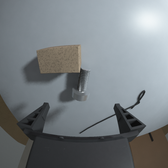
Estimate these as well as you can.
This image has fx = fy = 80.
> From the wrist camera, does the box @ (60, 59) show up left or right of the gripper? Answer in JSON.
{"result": "left"}
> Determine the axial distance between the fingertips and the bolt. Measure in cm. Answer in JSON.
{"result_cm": 5.3}
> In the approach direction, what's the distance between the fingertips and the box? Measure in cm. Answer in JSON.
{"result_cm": 2.9}
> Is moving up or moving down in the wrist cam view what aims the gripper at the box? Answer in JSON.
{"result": "up"}
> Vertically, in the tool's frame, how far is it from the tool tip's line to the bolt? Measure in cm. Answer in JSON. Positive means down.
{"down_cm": -0.3}
